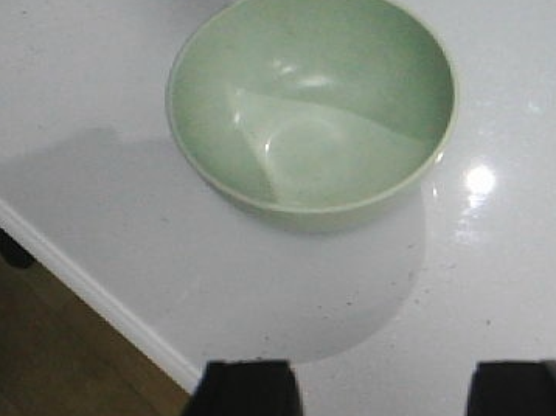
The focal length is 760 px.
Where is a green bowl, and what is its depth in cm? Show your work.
Position in the image: (311, 95)
Endpoints: (223, 11), (401, 189)
Size in pixels = sqrt((401 - 223)^2 + (189 - 11)^2) = 252 px
Physical size: about 12.2 cm
Depth = focal length * physical size / size in pixels = 760 * 12.2 / 252 = 36.8 cm
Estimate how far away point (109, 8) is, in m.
0.454
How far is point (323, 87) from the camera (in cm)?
40.7
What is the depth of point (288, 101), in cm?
40.4
